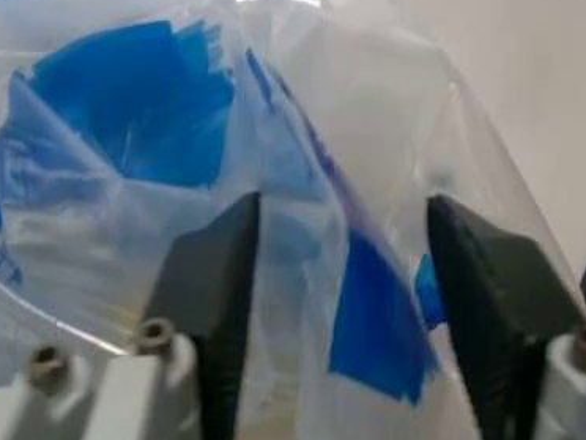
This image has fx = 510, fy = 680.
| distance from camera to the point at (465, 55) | 358 millimeters |
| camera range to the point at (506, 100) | 389 millimeters |
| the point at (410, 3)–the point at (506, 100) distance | 115 millimeters |
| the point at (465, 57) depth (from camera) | 358 millimeters |
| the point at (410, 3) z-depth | 324 millimeters |
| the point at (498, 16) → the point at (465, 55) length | 39 millimeters |
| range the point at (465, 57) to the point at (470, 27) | 16 millimeters |
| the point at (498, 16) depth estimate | 370 millimeters |
